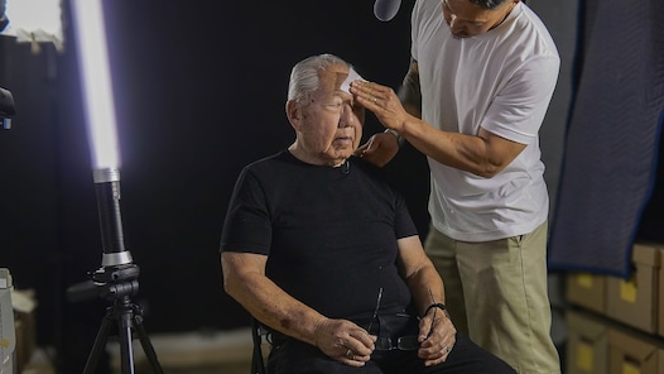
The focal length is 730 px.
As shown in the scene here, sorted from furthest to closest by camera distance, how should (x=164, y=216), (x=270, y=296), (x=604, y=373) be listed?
1. (x=604, y=373)
2. (x=164, y=216)
3. (x=270, y=296)

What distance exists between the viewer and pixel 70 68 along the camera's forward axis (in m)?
2.60

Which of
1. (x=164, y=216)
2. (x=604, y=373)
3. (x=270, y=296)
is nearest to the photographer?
(x=270, y=296)

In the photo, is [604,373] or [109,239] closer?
[109,239]

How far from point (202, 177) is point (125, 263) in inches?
17.1

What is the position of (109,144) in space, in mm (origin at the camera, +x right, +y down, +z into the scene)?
(-553, -105, 1856)

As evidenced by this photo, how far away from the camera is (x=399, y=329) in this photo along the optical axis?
1897mm

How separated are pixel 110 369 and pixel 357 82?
1483 millimetres

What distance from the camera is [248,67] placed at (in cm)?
212

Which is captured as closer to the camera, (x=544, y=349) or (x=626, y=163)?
(x=544, y=349)

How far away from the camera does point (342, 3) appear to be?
79.3 inches

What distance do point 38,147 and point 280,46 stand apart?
5.33 feet

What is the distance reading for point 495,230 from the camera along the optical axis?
201cm

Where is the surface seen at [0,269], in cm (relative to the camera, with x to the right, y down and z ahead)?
(-94, 24, 214)

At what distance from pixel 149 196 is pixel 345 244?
0.71m

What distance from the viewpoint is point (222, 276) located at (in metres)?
1.93

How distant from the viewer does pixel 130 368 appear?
70.9 inches

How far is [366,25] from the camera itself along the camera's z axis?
1.99m

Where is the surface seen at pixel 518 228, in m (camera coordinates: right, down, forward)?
(0.52, 0.11, 2.02)

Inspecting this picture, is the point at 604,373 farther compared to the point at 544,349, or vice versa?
the point at 604,373

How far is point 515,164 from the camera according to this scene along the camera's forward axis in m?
2.00

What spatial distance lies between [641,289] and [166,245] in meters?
1.60

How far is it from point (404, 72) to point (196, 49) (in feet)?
2.16
